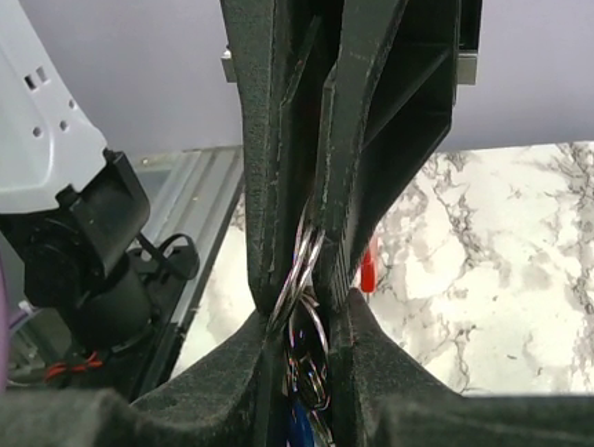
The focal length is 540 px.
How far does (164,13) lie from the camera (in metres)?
0.578

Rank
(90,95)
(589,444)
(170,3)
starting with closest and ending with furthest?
(589,444), (170,3), (90,95)

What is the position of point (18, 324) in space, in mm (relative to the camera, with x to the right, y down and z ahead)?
(-236, 86, 476)

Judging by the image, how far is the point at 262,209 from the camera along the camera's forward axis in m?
0.112

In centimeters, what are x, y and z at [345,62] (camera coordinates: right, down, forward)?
(1.0, -3.2, 10.9)

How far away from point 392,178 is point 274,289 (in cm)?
4.8

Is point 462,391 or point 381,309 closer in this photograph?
point 462,391

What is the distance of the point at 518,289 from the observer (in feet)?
1.310

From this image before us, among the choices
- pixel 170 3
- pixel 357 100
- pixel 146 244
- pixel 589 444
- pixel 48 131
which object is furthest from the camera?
pixel 170 3

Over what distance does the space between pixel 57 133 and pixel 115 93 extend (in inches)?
13.14

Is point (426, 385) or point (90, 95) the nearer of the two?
point (426, 385)

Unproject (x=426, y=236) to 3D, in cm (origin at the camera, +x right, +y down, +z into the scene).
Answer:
(11.4, 1.2, 46.9)

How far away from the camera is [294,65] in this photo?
0.116 meters

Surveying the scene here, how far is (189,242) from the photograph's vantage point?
0.502m

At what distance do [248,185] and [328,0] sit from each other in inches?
1.82

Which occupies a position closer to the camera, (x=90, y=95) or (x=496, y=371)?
(x=496, y=371)

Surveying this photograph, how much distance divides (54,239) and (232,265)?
171 millimetres

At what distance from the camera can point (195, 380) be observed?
84 mm

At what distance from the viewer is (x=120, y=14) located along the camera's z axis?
587 mm

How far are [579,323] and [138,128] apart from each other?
52.8 cm

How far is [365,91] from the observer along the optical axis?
10.9 centimetres

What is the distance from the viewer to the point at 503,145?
0.598m

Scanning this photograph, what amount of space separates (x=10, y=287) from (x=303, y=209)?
1.598ft
